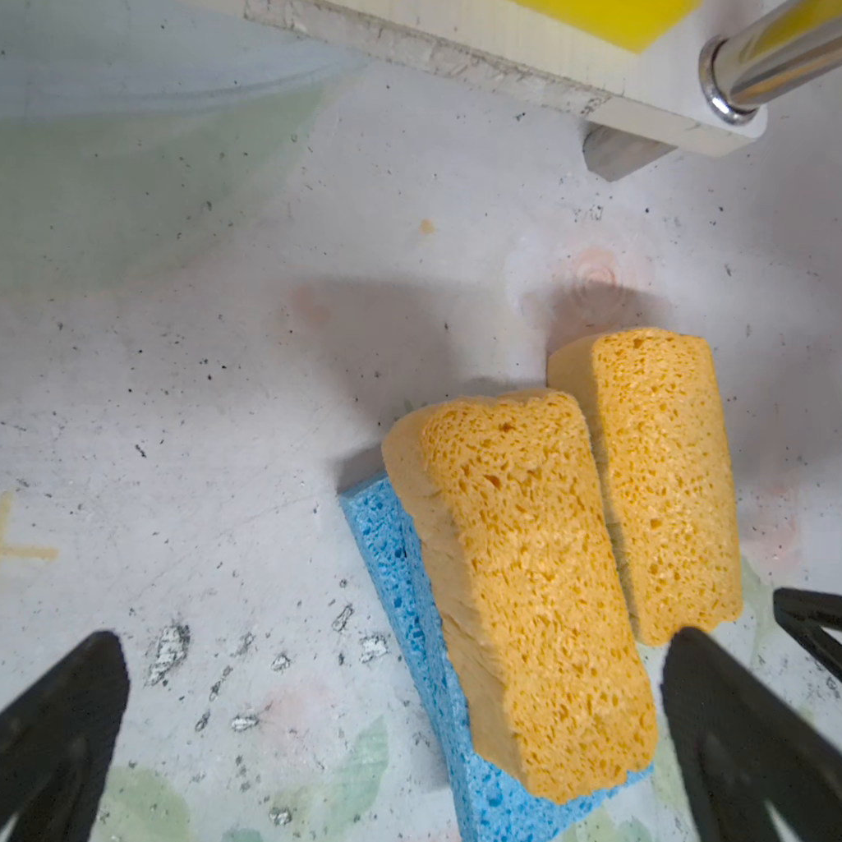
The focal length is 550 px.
how far forward must the claw go to be level with the blue sponge
Give it in inches.
I'd say 1.4 inches.
Which way must you shift to be aligned with the blue sponge: left or right?
I'm going with right.
